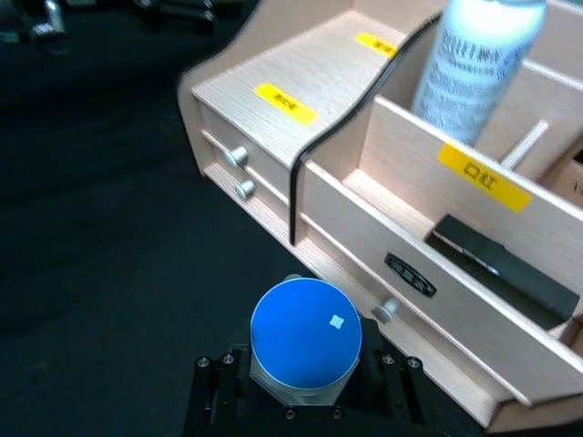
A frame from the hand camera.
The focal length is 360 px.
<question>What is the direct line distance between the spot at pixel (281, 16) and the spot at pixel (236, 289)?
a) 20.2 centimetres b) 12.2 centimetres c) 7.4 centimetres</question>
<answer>a) 20.2 centimetres</answer>
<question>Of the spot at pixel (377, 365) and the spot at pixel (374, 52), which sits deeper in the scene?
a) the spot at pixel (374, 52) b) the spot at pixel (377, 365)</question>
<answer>a) the spot at pixel (374, 52)</answer>
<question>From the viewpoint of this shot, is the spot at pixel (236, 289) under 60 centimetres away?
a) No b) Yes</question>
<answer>b) Yes</answer>
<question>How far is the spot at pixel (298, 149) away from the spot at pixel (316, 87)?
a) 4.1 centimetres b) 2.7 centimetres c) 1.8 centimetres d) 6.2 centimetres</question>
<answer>d) 6.2 centimetres</answer>
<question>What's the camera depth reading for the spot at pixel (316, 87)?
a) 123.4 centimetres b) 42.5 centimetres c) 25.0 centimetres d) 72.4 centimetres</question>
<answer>c) 25.0 centimetres</answer>
